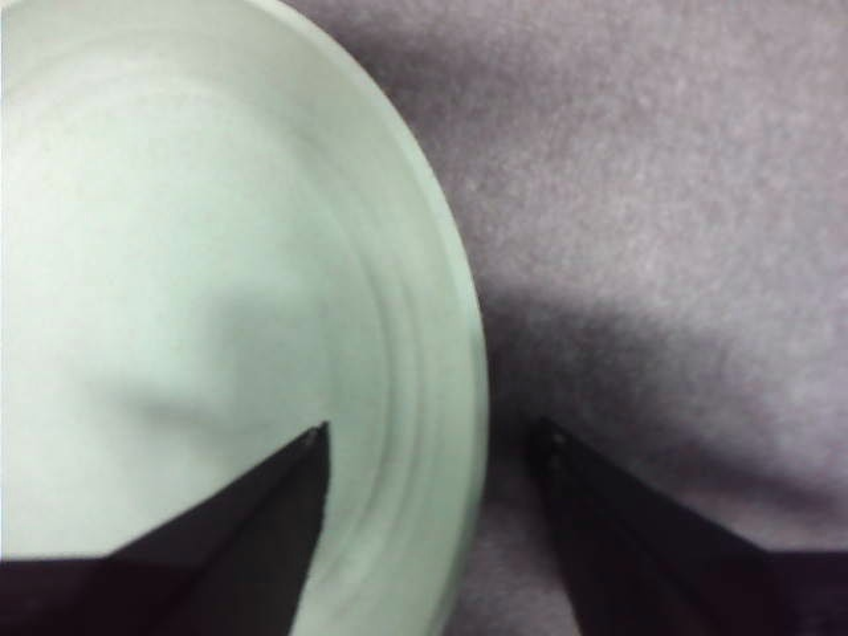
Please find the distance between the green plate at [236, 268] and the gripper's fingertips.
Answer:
65 millimetres
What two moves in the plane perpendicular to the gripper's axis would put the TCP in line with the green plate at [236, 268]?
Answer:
49 millimetres left; 31 millimetres up
